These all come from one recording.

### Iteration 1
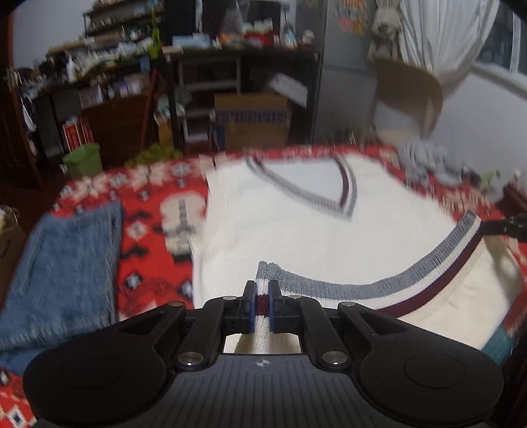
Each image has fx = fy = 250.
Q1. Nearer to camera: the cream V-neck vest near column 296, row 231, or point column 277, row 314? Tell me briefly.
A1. It looks like point column 277, row 314 is nearer.

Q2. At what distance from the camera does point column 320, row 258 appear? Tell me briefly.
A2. Roughly 0.281 m from the viewpoint.


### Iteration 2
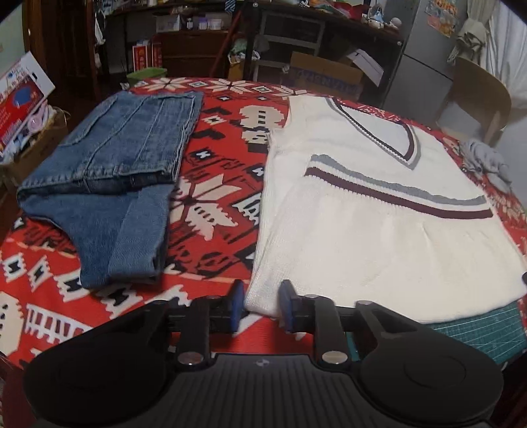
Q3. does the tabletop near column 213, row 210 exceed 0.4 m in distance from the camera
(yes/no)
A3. No.

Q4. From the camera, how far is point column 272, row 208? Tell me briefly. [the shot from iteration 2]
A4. Depth: 0.212 m.


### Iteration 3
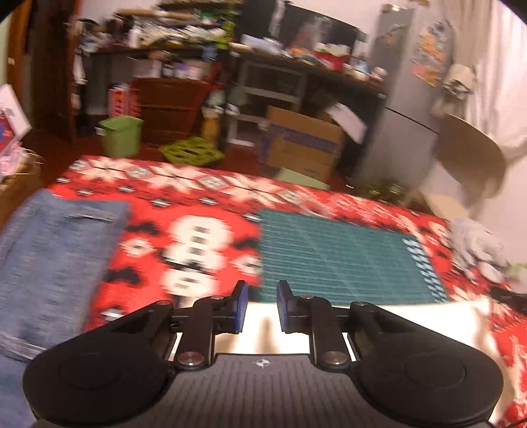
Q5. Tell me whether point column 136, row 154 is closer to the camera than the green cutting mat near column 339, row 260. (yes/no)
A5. No.

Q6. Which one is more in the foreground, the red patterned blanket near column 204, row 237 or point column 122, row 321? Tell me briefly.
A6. Going with point column 122, row 321.

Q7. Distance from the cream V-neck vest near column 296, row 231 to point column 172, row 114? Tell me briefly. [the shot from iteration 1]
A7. Looks like 1.404 m.

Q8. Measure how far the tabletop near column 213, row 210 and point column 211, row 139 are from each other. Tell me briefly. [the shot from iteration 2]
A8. About 0.123 m.


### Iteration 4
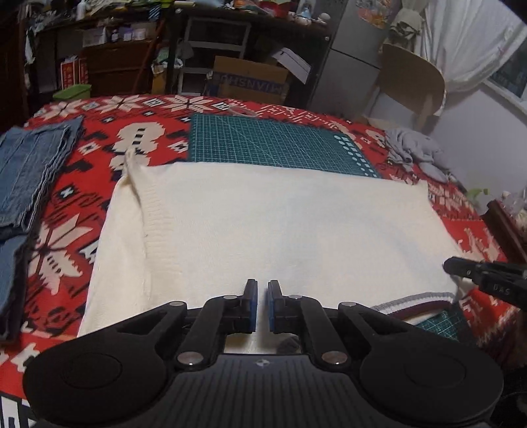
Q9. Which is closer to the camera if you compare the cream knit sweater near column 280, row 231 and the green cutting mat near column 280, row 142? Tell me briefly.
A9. The closer one is the cream knit sweater.

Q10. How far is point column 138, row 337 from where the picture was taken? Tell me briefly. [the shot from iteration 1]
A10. 0.065 m from the camera.

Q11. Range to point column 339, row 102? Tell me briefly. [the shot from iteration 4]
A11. It's 1.513 m away.


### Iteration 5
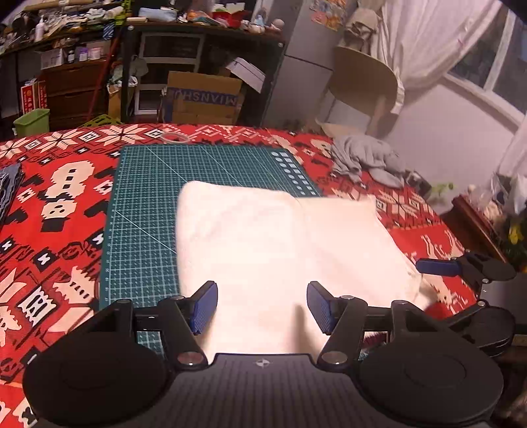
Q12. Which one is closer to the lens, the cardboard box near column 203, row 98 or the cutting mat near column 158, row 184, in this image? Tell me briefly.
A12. The nearer one is the cutting mat.

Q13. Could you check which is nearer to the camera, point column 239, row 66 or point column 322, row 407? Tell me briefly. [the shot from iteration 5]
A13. Point column 322, row 407, by the look of it.

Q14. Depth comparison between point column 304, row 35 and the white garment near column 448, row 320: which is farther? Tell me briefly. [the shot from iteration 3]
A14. The farther one is point column 304, row 35.

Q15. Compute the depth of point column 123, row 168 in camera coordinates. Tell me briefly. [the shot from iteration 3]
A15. It's roughly 0.365 m from the lens.

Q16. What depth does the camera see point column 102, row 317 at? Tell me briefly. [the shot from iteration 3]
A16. Its depth is about 0.179 m.

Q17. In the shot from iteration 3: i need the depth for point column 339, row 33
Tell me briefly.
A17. Approximately 1.307 m.

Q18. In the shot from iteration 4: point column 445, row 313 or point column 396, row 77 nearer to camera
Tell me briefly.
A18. Should be point column 445, row 313.

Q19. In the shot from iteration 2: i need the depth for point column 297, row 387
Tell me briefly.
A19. Estimated at 0.050 m.

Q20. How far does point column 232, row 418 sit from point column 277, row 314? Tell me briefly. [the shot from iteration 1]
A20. I'd say 0.062 m.

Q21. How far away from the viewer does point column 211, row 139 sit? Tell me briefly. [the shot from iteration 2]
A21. The depth is 0.291 m.

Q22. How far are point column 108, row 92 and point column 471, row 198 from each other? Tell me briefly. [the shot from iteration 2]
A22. Estimated: 2.231 m.

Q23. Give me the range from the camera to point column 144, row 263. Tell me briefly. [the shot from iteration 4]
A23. The camera is 0.163 m from point column 144, row 263.

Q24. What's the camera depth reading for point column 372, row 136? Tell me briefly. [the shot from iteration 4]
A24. About 0.506 m from the camera.

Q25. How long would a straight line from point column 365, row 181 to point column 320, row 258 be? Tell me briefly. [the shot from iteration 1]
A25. approx 0.221 m

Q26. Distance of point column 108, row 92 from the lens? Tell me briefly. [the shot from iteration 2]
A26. Around 1.452 m.

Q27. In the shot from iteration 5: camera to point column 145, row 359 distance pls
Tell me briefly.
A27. The camera is 0.054 m from point column 145, row 359.

